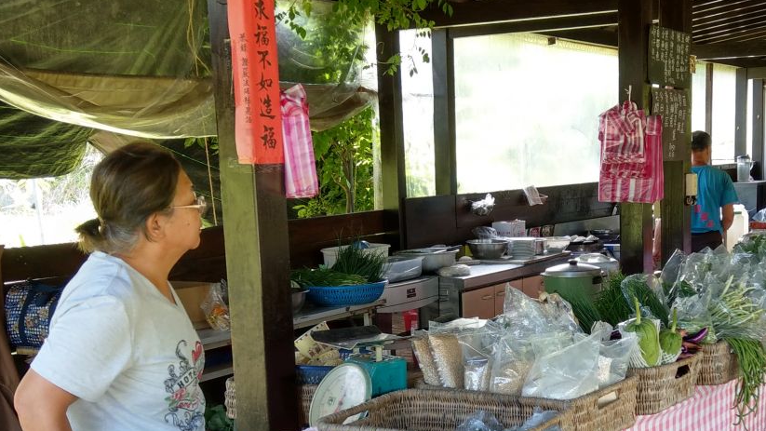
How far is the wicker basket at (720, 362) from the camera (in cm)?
438.3
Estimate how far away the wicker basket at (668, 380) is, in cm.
394.5
